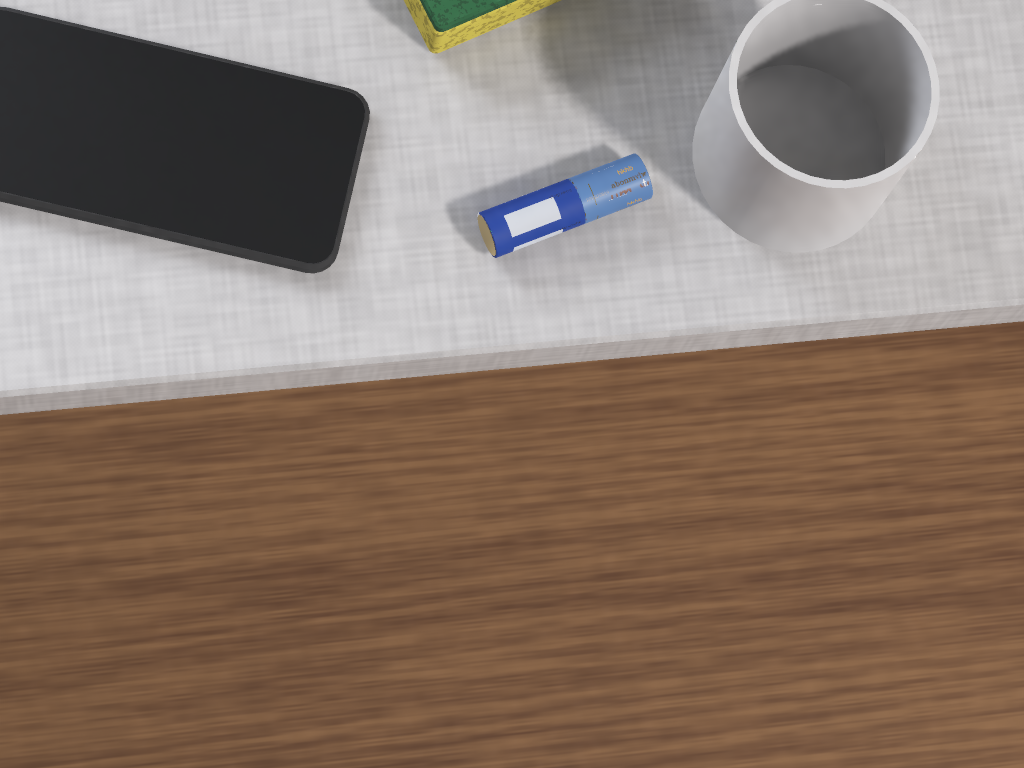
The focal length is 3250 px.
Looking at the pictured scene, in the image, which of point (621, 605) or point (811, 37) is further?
point (621, 605)

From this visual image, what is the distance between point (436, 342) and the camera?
1.214 m

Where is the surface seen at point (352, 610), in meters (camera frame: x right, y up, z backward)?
(-0.104, -0.147, -2.112)

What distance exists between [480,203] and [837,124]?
0.142 meters

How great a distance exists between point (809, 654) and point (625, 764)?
144mm

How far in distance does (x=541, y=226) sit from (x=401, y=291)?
0.058 meters

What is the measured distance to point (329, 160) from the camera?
121.8 cm

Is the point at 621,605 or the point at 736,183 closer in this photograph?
the point at 736,183

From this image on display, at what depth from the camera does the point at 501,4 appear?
1221 mm

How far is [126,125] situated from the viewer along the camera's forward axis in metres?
1.213

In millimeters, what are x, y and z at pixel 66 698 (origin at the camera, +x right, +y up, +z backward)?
(-285, -201, -2077)

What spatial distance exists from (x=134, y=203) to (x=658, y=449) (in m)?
0.992

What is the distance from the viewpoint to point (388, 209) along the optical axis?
1.225m

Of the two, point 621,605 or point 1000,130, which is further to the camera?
point 621,605

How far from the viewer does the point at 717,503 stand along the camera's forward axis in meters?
2.158

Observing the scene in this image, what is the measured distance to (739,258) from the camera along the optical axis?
1.236 meters

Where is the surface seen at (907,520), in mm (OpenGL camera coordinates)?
(264, -91, -2169)

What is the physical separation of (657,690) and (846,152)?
92.1cm

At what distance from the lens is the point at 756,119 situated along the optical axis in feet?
4.089

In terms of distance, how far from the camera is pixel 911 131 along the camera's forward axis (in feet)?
3.948

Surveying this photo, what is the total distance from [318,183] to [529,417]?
95.1 centimetres
